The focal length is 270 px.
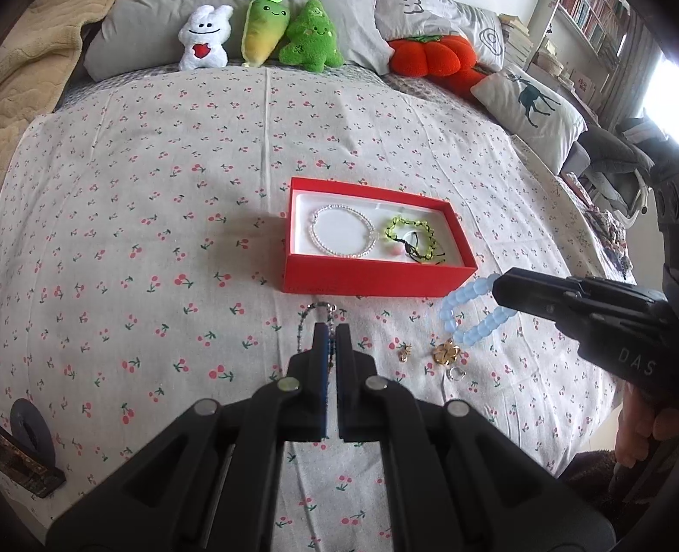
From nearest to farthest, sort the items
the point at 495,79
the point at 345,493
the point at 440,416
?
the point at 440,416
the point at 345,493
the point at 495,79

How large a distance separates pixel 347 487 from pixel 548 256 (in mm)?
476

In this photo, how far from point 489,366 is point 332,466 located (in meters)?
0.19

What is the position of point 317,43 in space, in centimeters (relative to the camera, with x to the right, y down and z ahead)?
(-4.5, -52.4, 42.8)

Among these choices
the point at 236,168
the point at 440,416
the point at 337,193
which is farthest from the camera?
the point at 236,168

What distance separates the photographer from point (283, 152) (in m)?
0.31

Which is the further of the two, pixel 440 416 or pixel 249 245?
pixel 249 245

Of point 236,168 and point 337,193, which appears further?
point 236,168

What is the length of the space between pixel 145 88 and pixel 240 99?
184 mm

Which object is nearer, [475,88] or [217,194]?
[217,194]

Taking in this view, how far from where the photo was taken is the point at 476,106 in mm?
668

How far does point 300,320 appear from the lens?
22.1cm

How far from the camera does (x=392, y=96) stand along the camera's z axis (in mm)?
448

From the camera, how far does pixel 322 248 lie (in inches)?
8.79

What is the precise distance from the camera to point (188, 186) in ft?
0.82

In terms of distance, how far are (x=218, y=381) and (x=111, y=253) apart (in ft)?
0.55

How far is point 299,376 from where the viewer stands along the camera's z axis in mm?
86

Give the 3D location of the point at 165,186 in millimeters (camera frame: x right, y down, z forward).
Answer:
(-199, -101, 243)

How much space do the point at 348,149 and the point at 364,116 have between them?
10.3 centimetres

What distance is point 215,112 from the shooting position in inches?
12.22

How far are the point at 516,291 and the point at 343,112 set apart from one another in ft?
1.26

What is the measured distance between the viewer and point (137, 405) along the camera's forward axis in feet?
0.47

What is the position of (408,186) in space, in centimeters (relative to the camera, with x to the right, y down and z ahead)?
(9.6, -12.1, 34.1)
